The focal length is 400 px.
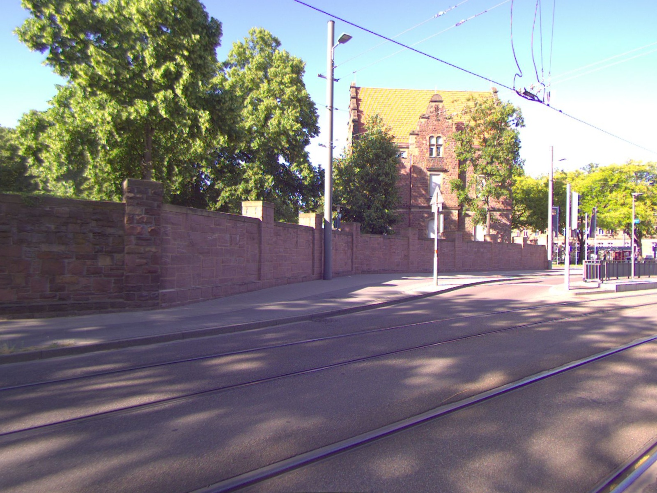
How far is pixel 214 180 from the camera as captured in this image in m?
35.8

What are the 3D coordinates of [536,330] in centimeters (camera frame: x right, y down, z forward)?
(398, 155, 770)

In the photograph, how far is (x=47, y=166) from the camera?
50.0 ft

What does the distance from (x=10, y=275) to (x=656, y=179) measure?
207 feet

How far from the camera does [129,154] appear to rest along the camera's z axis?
19.3 meters

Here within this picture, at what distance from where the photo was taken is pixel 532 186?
60.3 meters

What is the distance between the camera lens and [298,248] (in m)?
15.7

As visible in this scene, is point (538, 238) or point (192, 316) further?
point (538, 238)

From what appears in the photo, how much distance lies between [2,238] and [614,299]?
1641cm

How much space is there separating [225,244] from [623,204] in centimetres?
5021

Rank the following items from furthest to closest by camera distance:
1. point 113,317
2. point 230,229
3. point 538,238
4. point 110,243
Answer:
1. point 538,238
2. point 230,229
3. point 110,243
4. point 113,317

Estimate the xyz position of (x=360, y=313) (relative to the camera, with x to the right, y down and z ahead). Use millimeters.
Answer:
(752, 1522, 9495)

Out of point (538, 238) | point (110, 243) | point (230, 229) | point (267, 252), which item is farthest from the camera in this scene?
point (538, 238)

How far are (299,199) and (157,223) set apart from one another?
2496cm

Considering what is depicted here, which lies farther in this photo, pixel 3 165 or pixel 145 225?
pixel 3 165

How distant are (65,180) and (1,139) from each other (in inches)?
2260

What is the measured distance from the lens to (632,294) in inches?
577

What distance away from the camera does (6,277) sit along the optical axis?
305 inches

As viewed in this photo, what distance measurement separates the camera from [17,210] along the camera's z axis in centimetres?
781

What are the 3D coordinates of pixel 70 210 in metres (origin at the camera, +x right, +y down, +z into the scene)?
(-5.27, -0.70, 8.30)

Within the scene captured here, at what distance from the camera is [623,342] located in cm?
686

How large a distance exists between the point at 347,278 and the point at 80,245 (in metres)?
10.3

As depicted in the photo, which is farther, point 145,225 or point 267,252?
point 267,252
